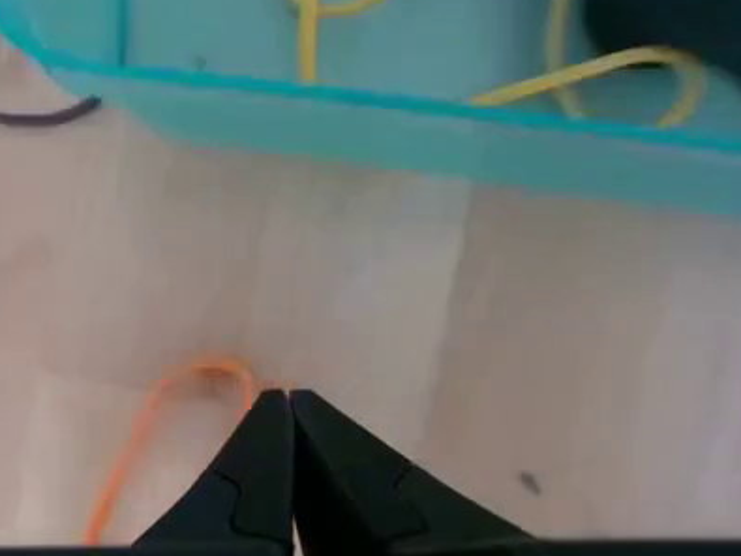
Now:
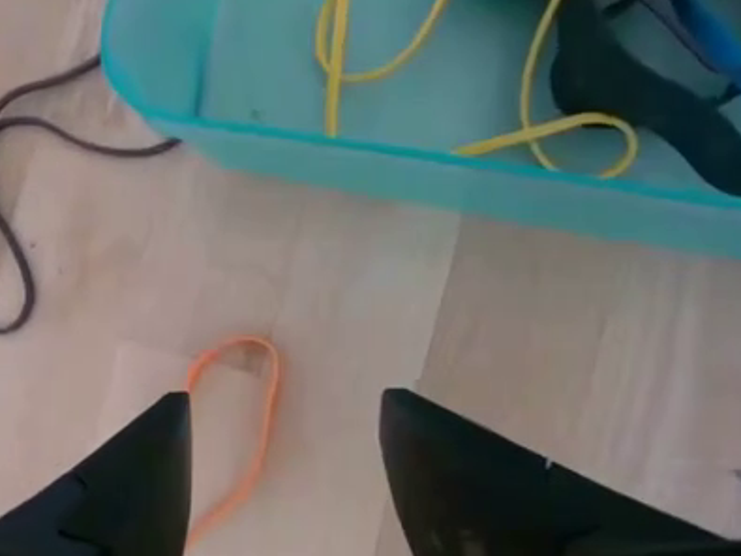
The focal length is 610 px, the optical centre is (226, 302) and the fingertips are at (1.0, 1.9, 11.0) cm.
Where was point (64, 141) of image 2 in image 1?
out of view
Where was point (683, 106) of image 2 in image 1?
out of view
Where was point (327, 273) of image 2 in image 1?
[304, 267]
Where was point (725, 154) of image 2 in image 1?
out of view
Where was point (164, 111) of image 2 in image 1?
[76, 60]
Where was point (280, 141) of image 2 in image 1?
[238, 95]
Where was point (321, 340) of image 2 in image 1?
[304, 354]
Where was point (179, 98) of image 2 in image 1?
[95, 42]
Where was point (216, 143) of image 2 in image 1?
[151, 101]
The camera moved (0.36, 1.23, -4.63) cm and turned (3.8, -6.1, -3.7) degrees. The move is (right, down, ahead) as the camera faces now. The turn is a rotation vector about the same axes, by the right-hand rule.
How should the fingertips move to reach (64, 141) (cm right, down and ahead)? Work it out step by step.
In image 1: out of view, so can't triangulate
Depth ~ 20.1 cm
Right of the camera = (x - centre x) * depth / focal length = (64 - 226) * 20.1 / 610 = -5.3 cm
Down from the camera = (y - centre y) * depth / focal length = (141 - 302) * 20.1 / 610 = -5.3 cm
From the fingertips = (right, down, depth) - fingertips = (-5.3, -5.3, 20.1) - (1.0, 1.9, 11.0) = (-6.3, -7.2, 9.1) cm
Between the fingers? no
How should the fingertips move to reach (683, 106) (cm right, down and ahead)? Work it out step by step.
In image 1: out of view, so can't triangulate
Depth ~ 15.2 cm
Right of the camera ~ 11.6 cm
Down from the camera ~ -5.0 cm
From the fingertips = (right, down, depth) - fingertips = (11.6, -5.0, 15.2) - (1.0, 1.9, 11.0) = (10.6, -6.9, 4.2) cm
Between the fingers? no
